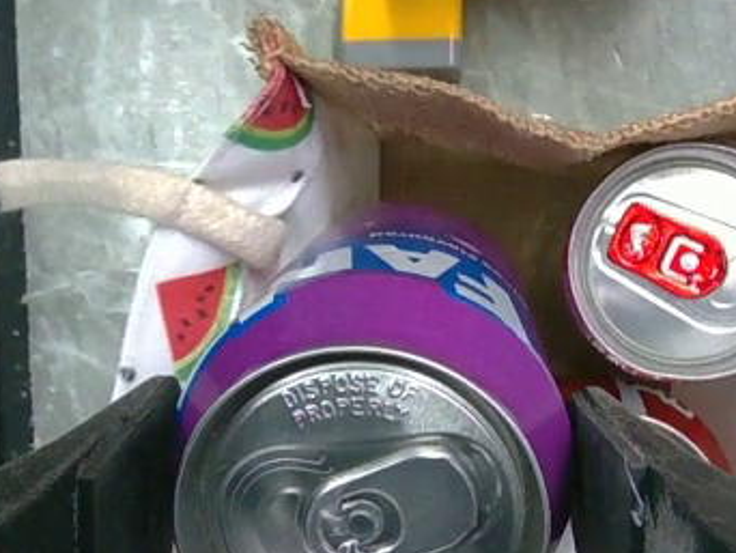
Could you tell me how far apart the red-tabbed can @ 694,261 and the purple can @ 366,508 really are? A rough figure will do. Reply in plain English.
Just about 10 cm.
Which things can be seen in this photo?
Drink cans, a fabric bag with a rope handle, a yellow and grey object, and dark gripper fingers on a pale surface.
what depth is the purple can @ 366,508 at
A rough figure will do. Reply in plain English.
12 cm.
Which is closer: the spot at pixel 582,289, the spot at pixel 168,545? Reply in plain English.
Closer: the spot at pixel 168,545
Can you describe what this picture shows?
A gripper holds a can over an open watermelon-print bag with other cans in it, on a pale greyish surface.
